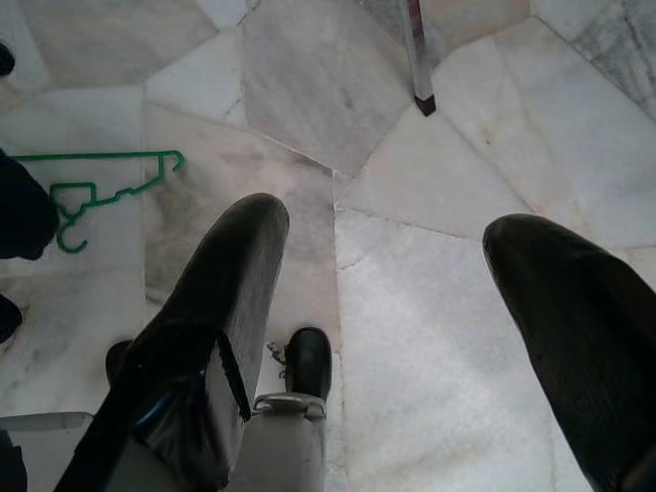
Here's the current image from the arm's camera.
The distance from the camera to the marble floor at pixel (431,339) comes out to 64.1 centimetres.
The distance from the camera to the point at (638,101) comes out to 68.1 centimetres.
The distance from the camera to the point at (56,408) comes out to 63.3 centimetres.
The distance from the camera to the point at (364,159) comes out to 66.4 centimetres.
